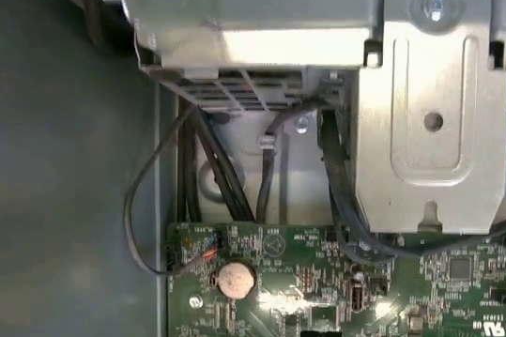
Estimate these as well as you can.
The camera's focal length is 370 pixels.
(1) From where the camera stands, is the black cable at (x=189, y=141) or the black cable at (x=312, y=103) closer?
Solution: the black cable at (x=312, y=103)
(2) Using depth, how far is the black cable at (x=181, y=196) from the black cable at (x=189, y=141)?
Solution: 3.3 cm
